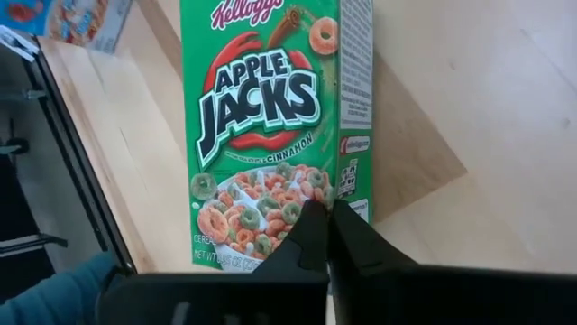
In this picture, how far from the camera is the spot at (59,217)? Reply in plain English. The depth of the spot at (59,217) is 178.4cm.
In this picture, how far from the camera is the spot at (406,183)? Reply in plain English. The depth of the spot at (406,183) is 13.0cm.
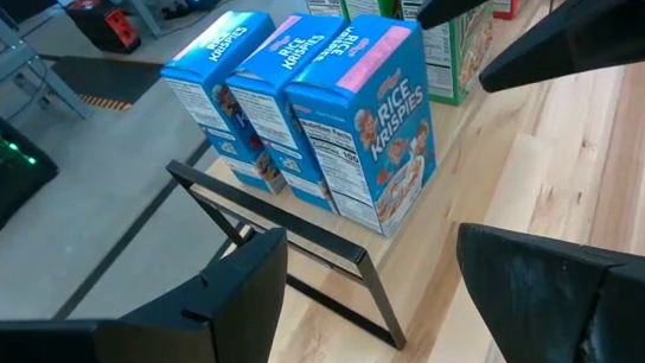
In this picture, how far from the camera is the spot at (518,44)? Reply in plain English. The depth of the spot at (518,44) is 15.7cm.
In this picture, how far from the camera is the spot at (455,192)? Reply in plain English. The depth of the spot at (455,192) is 44.9cm.
